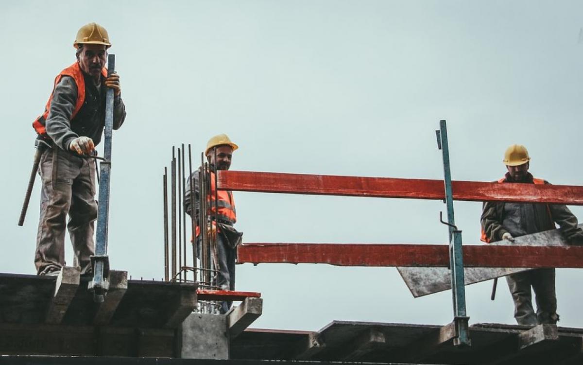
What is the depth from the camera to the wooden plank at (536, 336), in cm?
879.7
